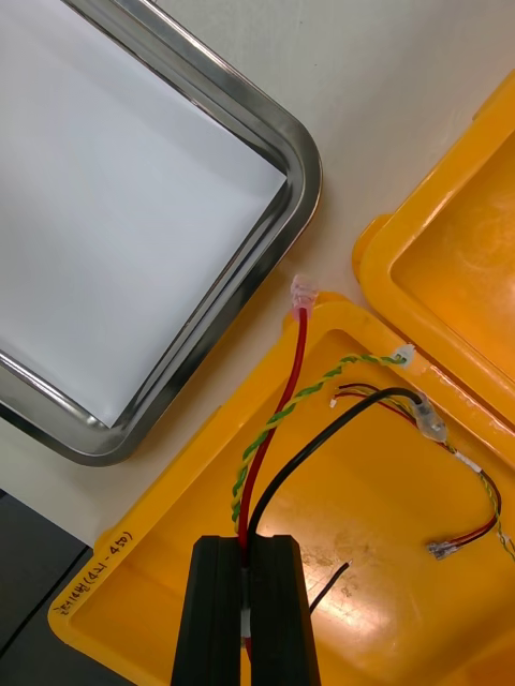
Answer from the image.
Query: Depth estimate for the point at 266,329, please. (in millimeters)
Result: approx. 286 mm
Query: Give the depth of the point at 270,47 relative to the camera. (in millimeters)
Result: approx. 237 mm
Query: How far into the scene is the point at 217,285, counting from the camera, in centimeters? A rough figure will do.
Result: approx. 27 cm
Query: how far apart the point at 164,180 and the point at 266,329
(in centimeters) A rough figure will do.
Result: approx. 11 cm
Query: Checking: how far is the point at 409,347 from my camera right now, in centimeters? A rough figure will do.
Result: approx. 21 cm
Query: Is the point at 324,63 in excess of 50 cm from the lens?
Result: no
